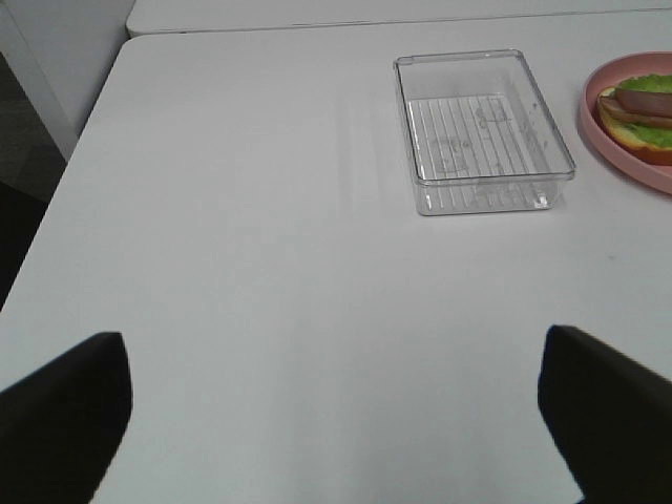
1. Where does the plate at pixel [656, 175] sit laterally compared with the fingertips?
0.288 m to the right.
